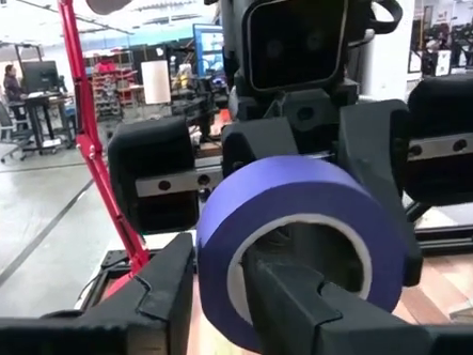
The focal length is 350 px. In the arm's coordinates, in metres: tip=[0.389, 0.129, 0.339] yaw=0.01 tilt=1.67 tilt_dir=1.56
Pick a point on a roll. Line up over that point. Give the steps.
Roll: at (302, 203)
Spot straight below the gripper: (219, 255)
Offset right in the picture ≈ 0.024 m
Offset up in the picture ≈ -0.012 m, after correcting for the viewing angle (in raw pixels, the point is above the landing spot)
Picture right, in the arm's axes = (cos(yaw), sin(yaw)) = (cos(0.01), sin(0.01)) = (1.000, 0.010)
Picture up, in the arm's axes = (-sin(yaw), cos(yaw)) = (-0.010, 1.000)
Move = offset right × picture right + offset up × picture up = 0.024 × (1.000, 0.010) + (-0.012) × (-0.010, 1.000) = (0.024, -0.012) m
Target = tip + move = (0.389, 0.129) + (0.024, -0.012) = (0.413, 0.117) m
Distance to move = √(0.024² + (-0.012)²) = 0.027 m
Already lined up (within 0.02 m)? 0.027 ≥ 0.02, so no
